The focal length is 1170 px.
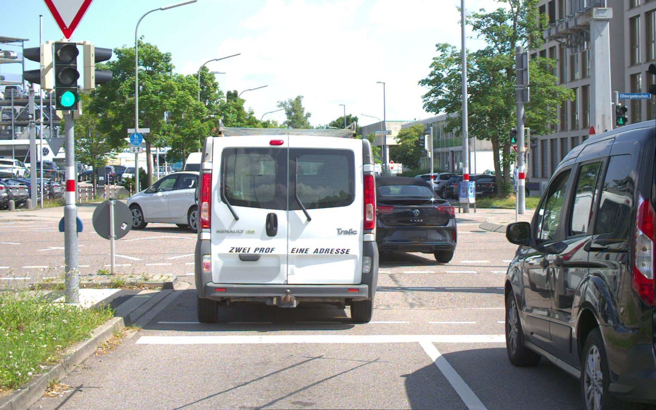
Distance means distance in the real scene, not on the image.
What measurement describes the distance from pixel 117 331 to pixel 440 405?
13.7 ft

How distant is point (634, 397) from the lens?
612cm

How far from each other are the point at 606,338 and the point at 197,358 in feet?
13.2

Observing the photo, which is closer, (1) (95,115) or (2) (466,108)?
(2) (466,108)

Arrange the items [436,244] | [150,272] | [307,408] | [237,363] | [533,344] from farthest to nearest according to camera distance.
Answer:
[436,244], [150,272], [237,363], [533,344], [307,408]

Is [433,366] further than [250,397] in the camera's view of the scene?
Yes

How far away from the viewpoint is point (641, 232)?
621cm

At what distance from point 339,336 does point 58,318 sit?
2.69m

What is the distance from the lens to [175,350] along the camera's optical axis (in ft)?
33.9

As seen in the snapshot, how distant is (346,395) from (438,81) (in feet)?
167

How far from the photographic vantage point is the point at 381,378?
29.1 feet

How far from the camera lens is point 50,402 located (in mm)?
7903

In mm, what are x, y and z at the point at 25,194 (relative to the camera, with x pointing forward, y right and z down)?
(55959, -14341, -313)

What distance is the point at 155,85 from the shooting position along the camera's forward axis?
5494 centimetres

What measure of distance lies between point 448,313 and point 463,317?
18.6 inches

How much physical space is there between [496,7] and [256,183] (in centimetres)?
5150

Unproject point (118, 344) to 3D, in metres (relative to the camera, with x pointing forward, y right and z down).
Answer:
(10.65, -1.88, 1.29)

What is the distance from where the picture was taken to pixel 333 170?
13.5m

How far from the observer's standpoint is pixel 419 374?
9.07 m

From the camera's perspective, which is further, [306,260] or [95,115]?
[95,115]

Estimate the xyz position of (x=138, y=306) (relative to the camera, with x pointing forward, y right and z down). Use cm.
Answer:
(1389, -222, 125)

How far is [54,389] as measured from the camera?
817 centimetres

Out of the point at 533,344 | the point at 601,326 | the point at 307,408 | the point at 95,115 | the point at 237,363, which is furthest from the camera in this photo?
the point at 95,115
